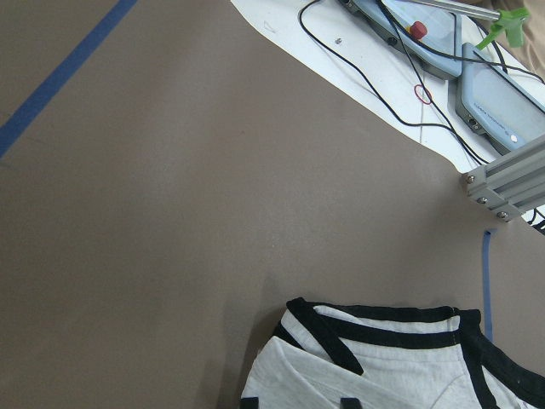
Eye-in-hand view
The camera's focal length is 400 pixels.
the spot at <307, 330> z-depth - 25 centimeters.
the spot at <517, 215> z-depth - 43 centimeters.
the spot at <25, 122> z-depth - 23 centimeters.
the spot at <358, 108> z-depth - 40 centimeters.
the spot at <146, 262> z-depth - 23 centimeters.
